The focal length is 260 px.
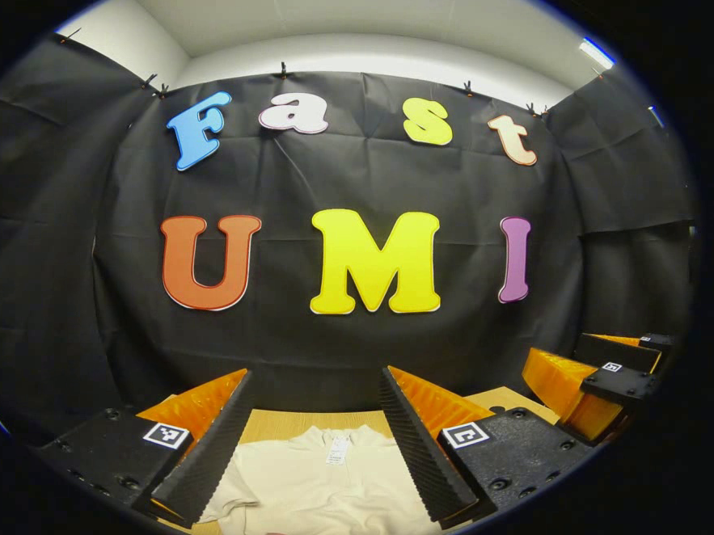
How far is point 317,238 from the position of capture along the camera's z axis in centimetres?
64.1

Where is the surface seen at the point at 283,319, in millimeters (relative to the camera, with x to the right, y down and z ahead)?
(-183, 151, 622)

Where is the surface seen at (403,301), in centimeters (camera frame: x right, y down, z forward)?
(11.9, 9.7, 65.1)

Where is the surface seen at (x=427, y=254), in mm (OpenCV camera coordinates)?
(187, -37, 666)

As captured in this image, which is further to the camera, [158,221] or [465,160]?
[465,160]

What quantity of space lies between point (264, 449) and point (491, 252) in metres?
0.810

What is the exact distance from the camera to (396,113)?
2.354 ft

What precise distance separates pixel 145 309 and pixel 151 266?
5.66 inches

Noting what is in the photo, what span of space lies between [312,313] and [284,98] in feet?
2.570

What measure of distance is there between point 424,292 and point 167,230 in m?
0.742

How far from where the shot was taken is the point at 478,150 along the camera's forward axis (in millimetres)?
718

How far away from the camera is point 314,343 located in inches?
24.61

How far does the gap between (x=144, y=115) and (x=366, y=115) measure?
0.816 meters

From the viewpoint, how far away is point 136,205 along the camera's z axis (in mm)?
544

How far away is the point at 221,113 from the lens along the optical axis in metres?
0.633

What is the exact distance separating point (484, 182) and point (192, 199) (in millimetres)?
885

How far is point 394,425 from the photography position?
10.9 cm

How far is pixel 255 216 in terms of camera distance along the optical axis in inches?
25.06

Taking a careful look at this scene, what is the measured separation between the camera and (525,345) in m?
0.710
